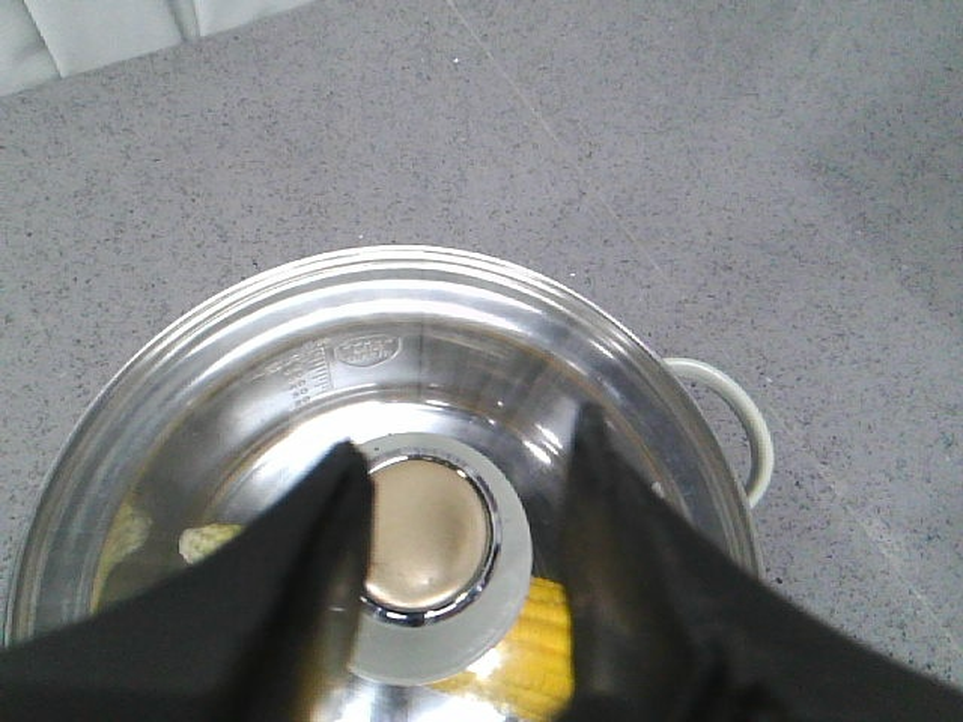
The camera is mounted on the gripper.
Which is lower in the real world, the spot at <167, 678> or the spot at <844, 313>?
The spot at <844, 313> is lower.

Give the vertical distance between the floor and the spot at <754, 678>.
It's 12.7 in up.

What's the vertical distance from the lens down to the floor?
It's 15.4 in up.

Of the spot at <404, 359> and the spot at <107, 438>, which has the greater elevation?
The spot at <107, 438> is higher.

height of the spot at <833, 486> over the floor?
It's 0.0 in up.

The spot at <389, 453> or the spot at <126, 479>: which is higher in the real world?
It's the spot at <389, 453>.

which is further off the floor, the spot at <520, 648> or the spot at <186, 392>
The spot at <186, 392> is higher.

